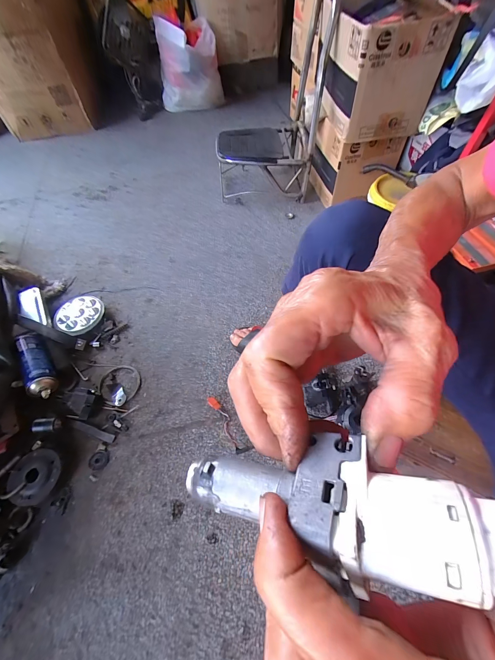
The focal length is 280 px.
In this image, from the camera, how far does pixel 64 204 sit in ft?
3.569

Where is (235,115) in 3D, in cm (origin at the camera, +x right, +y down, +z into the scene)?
(-5.7, -101.6, 130.4)

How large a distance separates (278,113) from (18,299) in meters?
1.348

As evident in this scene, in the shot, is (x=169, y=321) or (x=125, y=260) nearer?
(x=169, y=321)

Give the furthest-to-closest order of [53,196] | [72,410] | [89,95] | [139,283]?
[89,95], [53,196], [139,283], [72,410]

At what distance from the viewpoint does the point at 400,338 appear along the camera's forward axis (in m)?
0.117

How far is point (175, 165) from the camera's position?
3.949 ft

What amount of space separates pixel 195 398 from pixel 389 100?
2.885 feet

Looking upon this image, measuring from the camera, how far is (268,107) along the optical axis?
1314 mm

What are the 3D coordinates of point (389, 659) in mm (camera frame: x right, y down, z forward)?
(35, 82, 68)

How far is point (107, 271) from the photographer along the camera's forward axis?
0.893m

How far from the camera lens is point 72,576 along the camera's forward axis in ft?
1.640

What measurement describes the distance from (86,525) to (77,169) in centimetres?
132.8

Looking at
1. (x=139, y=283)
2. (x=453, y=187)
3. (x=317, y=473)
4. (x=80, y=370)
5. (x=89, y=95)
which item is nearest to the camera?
(x=317, y=473)

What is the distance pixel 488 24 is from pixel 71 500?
1.276 metres

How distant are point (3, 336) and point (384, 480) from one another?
2.805 feet

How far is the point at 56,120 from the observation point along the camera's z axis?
51.32 inches

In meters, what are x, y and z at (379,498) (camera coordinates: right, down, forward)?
(0.041, 0.053, 0.086)

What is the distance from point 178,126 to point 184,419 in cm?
139.9

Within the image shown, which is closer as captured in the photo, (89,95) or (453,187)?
(453,187)

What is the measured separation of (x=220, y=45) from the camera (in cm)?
130.1

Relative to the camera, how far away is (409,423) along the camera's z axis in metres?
0.098

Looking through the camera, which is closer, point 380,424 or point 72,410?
point 380,424
